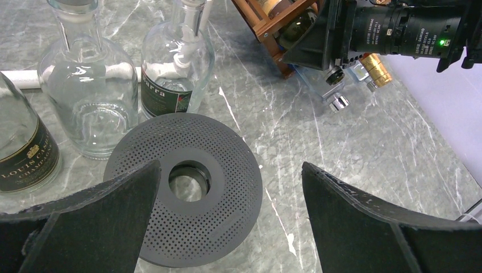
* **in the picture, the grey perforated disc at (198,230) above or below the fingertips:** Below
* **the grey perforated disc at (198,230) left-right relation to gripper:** Left
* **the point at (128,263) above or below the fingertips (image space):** Below
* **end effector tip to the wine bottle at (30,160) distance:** 9 inches
